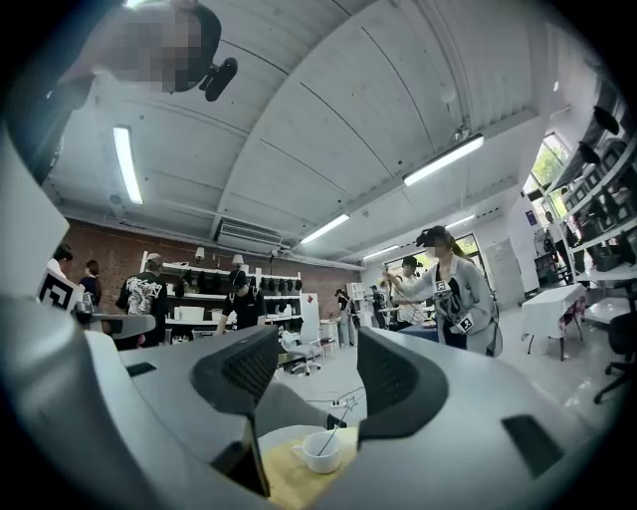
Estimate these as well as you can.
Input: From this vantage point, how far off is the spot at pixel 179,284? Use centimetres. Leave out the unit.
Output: 187.6
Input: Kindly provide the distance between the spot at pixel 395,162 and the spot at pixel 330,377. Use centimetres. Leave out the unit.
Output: 358.7
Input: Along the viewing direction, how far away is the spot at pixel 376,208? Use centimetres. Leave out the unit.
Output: 298.3
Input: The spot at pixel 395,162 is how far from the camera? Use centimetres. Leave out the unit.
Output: 188.7
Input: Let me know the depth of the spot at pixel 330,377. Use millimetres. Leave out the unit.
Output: 2139
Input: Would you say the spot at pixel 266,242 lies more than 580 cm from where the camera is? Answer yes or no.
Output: No.
